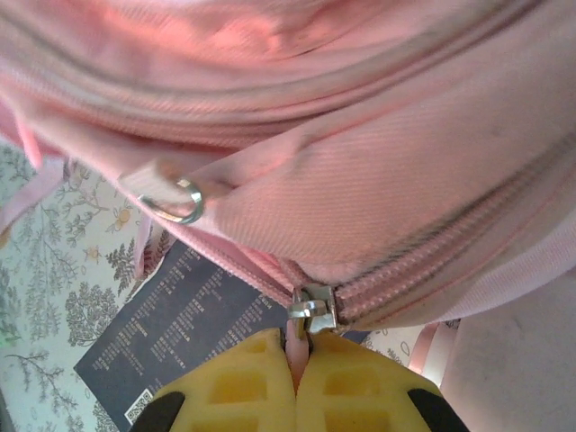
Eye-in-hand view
Does the spot at [60, 310] fall at a range of less than 0.7 m from the camera? Yes or no?
Answer: Yes.
Depth to the spot at [0, 184], please. (in m)
Answer: 0.404 m.
Estimate the distance from the camera to the spot at [301, 302]. (in m)
Answer: 0.072 m.
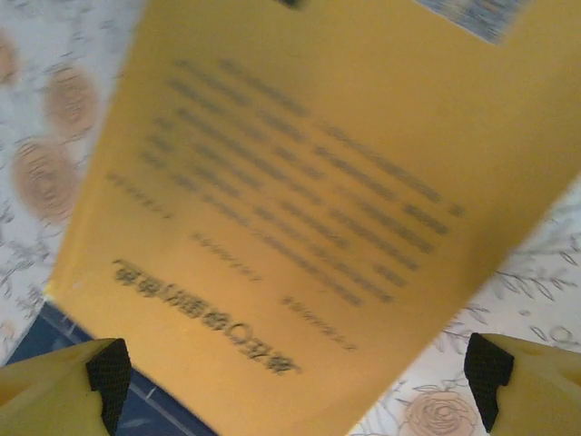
Does the spot at [475, 83] fall at a range of less than 0.23 m from the camera? Yes or no?
Answer: Yes.
Depth to the spot at [0, 306], please. (in m)
Answer: 0.193 m.
Estimate the distance from the camera to the spot at [228, 299]. (in m)
Answer: 0.133 m.
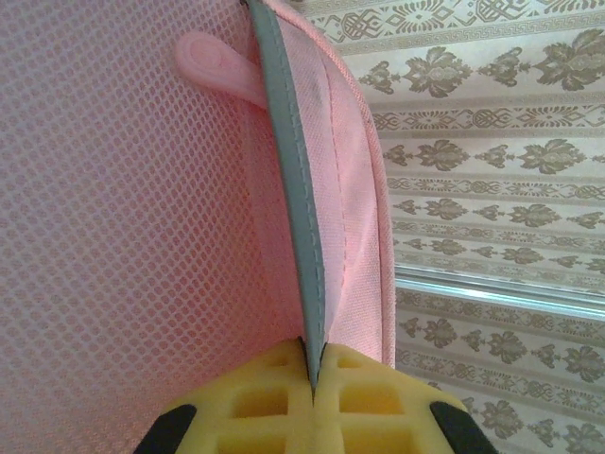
Does the spot at [489, 154] fall at a range of less than 1 m from the camera? Yes or no?
Answer: Yes.
Depth to the spot at [431, 435], please. (in m)
Answer: 0.055 m.
Estimate the distance from the camera to the spot at [517, 329]. (in m)
Answer: 0.779 m.
